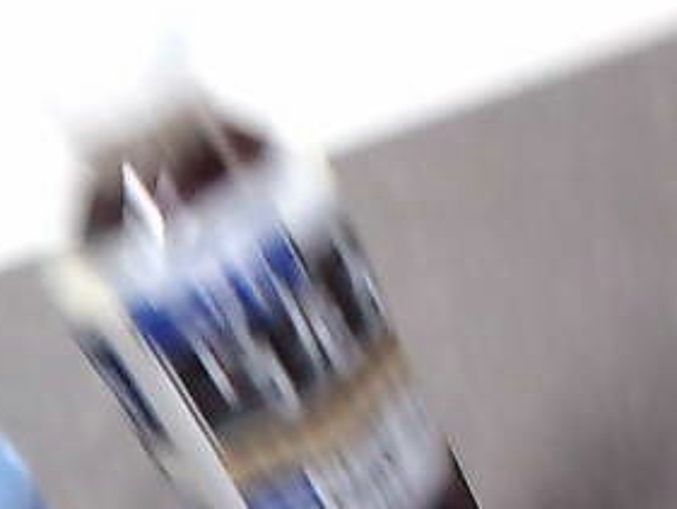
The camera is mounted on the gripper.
Find which of the point at <83, 283> and the point at <516, 126> lies farther from the camera. -> the point at <516, 126>
Compare the depth of the dark bottle at <249, 375> and the point at <80, 370>; which is closer to the camera? -> the dark bottle at <249, 375>
Is the point at <601, 218> less than 40 cm away from where the picture was taken? -> no
Work out how far the point at <246, 68> is from the camera's viewpoint. Measure in cm. -> approx. 73.5 cm
